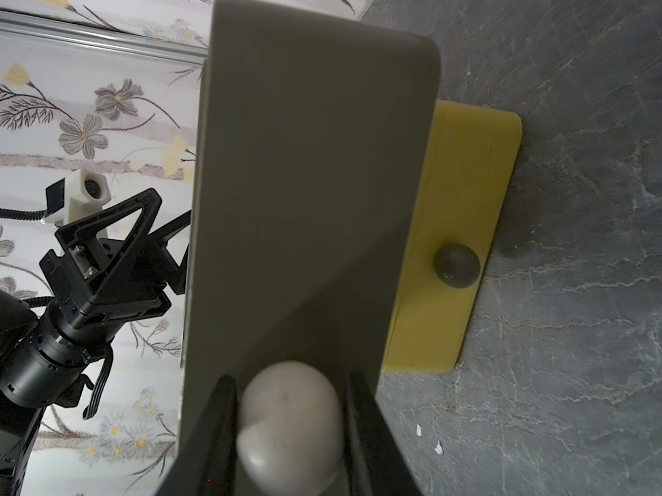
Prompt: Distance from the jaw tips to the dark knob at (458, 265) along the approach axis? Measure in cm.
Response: Approx. 13.1 cm.

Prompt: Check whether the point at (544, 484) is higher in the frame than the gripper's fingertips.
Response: No.

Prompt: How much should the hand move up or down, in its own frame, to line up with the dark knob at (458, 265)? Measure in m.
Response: Down 0.055 m.

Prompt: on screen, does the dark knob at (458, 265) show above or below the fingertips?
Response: Above.

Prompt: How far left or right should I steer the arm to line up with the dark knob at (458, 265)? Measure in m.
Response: Right 0.116 m.

